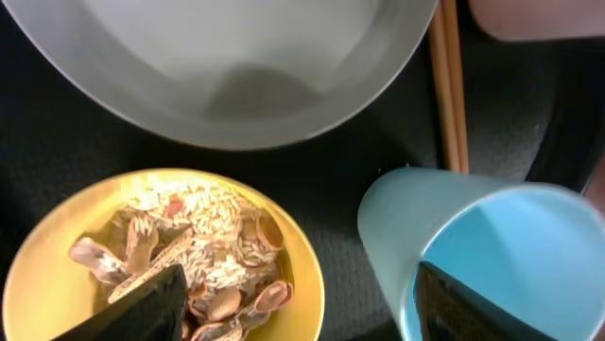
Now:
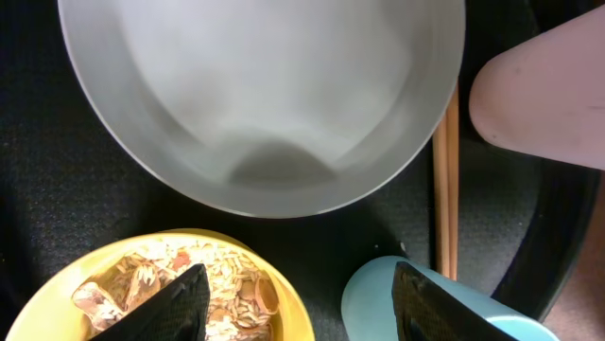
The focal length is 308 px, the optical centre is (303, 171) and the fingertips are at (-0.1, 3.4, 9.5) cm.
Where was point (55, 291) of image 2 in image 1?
[46, 246]
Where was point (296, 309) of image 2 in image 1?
[301, 243]
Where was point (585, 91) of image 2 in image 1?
out of view
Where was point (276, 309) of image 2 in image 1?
[281, 244]
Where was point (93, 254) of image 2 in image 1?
[72, 204]
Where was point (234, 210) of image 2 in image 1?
[219, 146]
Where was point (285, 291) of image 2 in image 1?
[288, 226]
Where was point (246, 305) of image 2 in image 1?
[250, 245]
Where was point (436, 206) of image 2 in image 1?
[440, 119]
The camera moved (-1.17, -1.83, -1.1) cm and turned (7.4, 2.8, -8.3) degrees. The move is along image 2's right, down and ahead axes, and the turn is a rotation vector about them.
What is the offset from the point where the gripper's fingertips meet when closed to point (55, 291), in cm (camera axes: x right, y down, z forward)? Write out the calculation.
In image 1: (46, 246)
Lens distortion: small
With the camera's turn undone = (46, 246) rotated by (-7.4, -2.8, 8.3) degrees = (-2, 251)
Shift in x = -2 - 55 = -57 px
Pixels from centre = -2 - 303 = -305 px
Depth = (focal length · move right - pixels from centre · move ahead) / shift = (308 · (-1.17) - (-305) · (-1.1)) / (-57) = (-360.36 - 335.5) / (-57) = -695.86 / (-57) = 12.2 cm
Right of the camera ≈ -10.0 cm
Down from the camera ≈ 4.8 cm
From the fingertips = (right, down, depth) - fingertips = (-10.0, 4.8, 12.2) - (-0.1, 3.4, 9.5) = (-9.9, 1.4, 2.7) cm
Between the fingers? no
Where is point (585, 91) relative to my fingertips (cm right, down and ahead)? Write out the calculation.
In image 1: out of view, so can't triangulate
Depth by eye ≈ 11.3 cm
Right of the camera ≈ 10.5 cm
Down from the camera ≈ -3.0 cm
From the fingertips = (right, down, depth) - fingertips = (10.5, -3.0, 11.3) - (-0.1, 3.4, 9.5) = (10.6, -6.4, 1.8) cm
Between the fingers? no
